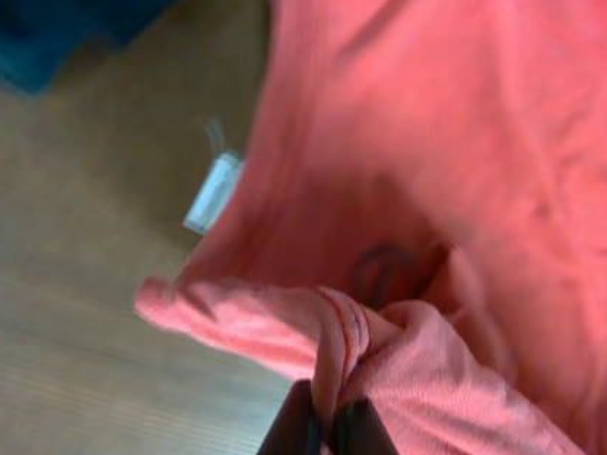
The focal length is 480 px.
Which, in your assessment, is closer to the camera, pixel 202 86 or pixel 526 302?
pixel 202 86

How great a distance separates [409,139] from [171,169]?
0.379 ft

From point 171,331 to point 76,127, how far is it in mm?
89

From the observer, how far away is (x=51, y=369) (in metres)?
0.191

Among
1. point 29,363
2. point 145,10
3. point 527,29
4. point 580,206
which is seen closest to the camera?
point 145,10

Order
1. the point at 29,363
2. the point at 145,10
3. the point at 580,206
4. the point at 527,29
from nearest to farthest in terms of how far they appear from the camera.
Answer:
the point at 145,10
the point at 29,363
the point at 527,29
the point at 580,206

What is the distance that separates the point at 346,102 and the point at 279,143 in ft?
0.128

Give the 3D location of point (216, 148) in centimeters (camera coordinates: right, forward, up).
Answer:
(-3.6, 20.2, 3.3)

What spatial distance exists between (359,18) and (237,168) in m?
0.089

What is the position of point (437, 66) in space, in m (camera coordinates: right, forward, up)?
(0.066, 0.233, 0.080)

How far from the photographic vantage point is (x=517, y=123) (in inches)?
9.87

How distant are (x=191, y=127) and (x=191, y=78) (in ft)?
0.065

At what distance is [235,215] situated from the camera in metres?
0.205

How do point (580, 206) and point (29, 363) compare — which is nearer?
point (29, 363)

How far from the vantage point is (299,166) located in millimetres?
215

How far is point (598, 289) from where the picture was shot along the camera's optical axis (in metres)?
0.285

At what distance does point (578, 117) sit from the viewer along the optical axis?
10.34 inches

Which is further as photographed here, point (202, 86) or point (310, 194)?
point (310, 194)

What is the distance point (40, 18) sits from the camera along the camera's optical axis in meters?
0.151

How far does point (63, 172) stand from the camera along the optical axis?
7.29 inches

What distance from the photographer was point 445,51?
9.15 inches

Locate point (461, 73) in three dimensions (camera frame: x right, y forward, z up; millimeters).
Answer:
(81, 237, 78)

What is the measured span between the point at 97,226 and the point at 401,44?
159mm
